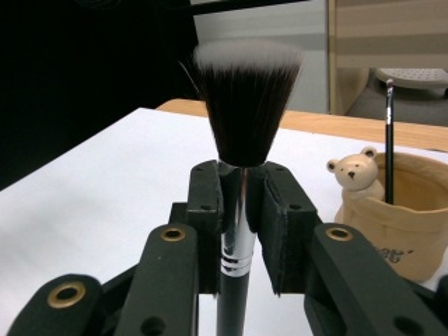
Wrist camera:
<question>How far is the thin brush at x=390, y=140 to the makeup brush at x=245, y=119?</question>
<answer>roughly 21.1 cm</answer>
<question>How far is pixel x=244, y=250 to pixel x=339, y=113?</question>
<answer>roughly 164.9 cm</answer>
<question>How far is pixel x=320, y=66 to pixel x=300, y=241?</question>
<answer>roughly 151.7 cm</answer>
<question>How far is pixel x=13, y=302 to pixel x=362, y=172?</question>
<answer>roughly 34.3 cm</answer>
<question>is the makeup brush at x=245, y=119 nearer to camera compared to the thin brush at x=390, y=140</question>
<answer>yes</answer>
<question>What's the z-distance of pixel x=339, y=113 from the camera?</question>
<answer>roughly 160.3 cm</answer>
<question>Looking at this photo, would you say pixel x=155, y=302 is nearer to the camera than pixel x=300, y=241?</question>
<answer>yes</answer>
